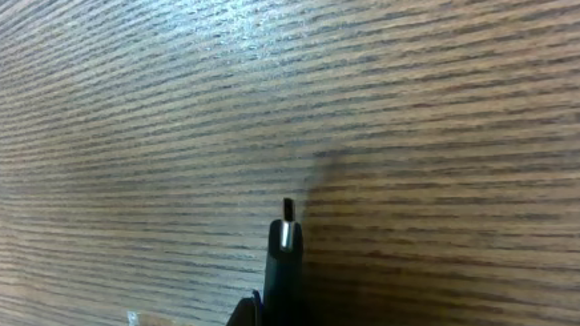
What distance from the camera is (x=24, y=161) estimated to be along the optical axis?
0.143m

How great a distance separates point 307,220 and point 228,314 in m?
0.038

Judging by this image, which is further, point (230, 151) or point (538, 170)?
point (230, 151)

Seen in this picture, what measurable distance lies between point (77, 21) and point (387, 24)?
0.278 feet

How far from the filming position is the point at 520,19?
0.215 ft

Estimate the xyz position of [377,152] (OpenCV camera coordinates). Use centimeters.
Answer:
(1.6, -0.2, 8.1)

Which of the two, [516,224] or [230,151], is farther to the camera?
[230,151]

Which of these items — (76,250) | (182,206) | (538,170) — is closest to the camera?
(538,170)

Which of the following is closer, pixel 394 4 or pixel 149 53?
pixel 394 4

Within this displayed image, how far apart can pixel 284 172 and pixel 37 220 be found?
10.4 cm

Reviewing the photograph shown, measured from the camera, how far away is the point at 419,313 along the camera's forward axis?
8.5 cm

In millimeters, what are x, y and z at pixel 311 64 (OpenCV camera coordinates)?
(4, -19, 84)

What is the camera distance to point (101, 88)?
0.377ft

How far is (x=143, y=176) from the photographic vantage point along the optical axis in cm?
11.5

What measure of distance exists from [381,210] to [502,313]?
27mm

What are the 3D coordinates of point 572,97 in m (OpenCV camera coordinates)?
(0.042, -0.010, 0.065)

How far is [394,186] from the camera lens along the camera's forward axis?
0.266ft

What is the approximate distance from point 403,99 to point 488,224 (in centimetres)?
2.6

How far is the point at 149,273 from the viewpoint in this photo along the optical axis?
12.3cm

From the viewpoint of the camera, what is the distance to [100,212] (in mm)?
128

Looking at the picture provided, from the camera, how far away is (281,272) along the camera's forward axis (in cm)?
8.6

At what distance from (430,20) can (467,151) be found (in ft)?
0.074

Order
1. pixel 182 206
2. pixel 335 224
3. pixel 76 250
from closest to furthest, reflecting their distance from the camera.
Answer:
1. pixel 335 224
2. pixel 182 206
3. pixel 76 250
